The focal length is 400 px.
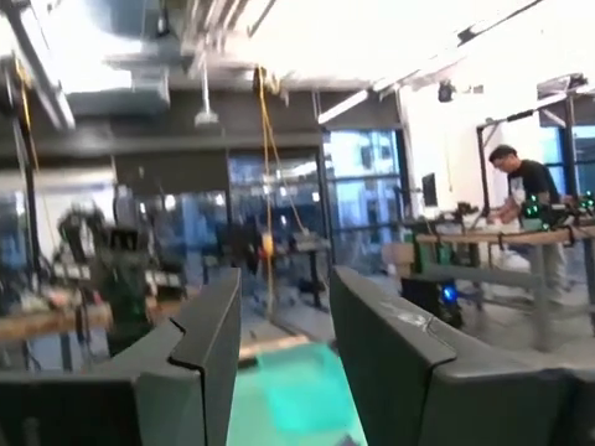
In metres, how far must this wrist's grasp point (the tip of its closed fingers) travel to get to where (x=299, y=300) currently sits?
4.658

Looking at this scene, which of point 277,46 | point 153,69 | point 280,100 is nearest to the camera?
point 153,69

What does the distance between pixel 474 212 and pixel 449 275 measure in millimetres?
682

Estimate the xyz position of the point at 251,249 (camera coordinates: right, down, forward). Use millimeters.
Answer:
(-463, 259, 3935)

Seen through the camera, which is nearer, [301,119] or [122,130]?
[122,130]

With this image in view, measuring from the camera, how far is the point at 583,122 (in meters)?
5.098

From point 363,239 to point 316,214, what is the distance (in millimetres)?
752

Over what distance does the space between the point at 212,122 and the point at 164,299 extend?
3782mm

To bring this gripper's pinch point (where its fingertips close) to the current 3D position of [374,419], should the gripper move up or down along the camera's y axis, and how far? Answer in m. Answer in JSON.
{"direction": "down", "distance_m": 0.022}

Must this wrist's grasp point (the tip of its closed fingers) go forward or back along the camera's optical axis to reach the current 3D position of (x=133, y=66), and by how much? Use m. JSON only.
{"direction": "forward", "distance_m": 3.049}

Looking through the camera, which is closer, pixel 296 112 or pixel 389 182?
pixel 296 112

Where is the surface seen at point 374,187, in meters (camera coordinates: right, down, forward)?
(0.951, -0.443, 5.142)

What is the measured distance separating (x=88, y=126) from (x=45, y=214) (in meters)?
0.911

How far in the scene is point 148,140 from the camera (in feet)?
12.544

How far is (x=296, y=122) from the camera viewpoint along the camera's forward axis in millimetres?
4688

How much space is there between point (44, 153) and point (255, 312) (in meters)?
2.632

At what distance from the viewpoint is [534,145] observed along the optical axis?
4119 mm

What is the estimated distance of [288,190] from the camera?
455.9 cm

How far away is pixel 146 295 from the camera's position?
22.80 inches

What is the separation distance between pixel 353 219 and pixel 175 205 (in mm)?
2182

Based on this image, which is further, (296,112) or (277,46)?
(296,112)

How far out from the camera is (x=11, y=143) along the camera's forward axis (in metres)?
2.953

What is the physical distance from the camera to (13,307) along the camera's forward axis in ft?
5.398

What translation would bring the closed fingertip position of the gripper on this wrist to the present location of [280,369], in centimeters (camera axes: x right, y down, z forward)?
(-3.1, 24.5, 61.4)

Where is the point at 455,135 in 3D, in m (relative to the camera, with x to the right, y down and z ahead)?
(1.721, -0.962, 4.589)

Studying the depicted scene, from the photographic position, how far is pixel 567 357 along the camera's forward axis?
9.156 ft

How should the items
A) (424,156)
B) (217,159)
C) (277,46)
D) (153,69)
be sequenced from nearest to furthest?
1. (153,69)
2. (277,46)
3. (217,159)
4. (424,156)
